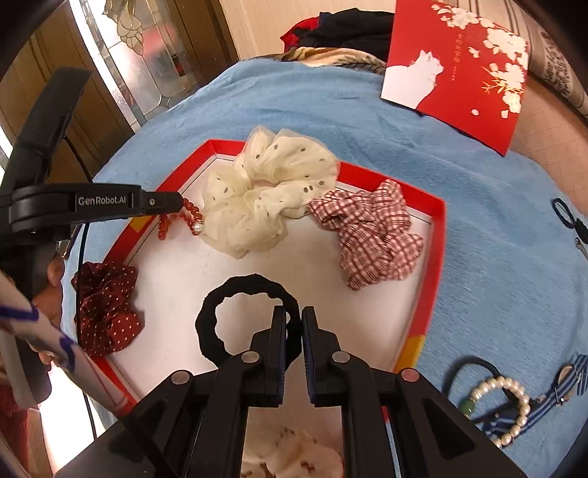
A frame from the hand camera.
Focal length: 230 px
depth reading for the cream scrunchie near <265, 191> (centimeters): 16.4
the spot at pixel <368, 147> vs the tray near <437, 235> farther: spot at pixel <368, 147>
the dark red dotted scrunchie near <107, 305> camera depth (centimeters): 14.0
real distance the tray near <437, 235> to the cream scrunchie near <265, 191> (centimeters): 13.5
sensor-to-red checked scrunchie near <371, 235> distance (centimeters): 13.6
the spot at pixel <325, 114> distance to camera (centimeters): 27.8
